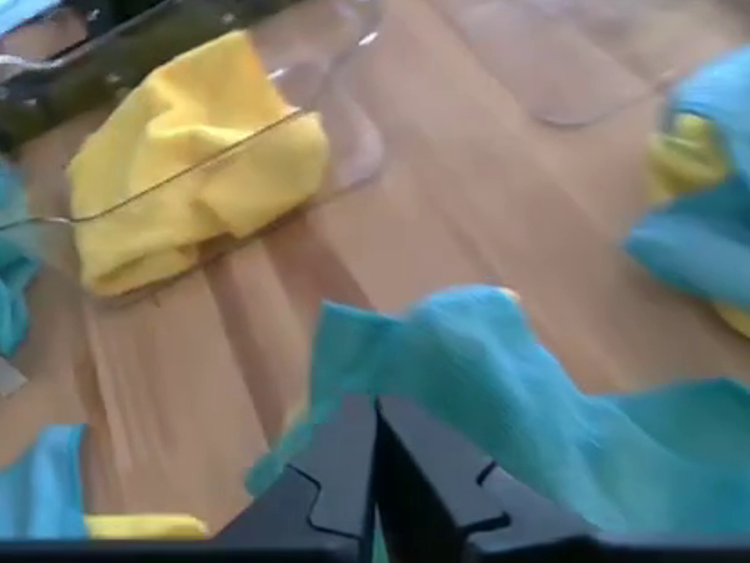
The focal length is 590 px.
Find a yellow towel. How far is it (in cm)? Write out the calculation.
Location: (209, 98)
Edge pixels: (84, 217), (287, 105)
Span in the image = sqrt((287 - 84)^2 + (217 - 105)^2) = 232 px
Physical span ≈ 16.2 cm
Distance = focal length * physical span / span in the image = 590 * 16.2 / 232 = 41.2 cm
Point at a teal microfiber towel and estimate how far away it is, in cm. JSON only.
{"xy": [663, 460], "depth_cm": 25.5}
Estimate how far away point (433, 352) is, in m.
0.263
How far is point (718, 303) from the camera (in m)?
0.279
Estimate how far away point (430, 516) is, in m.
0.070
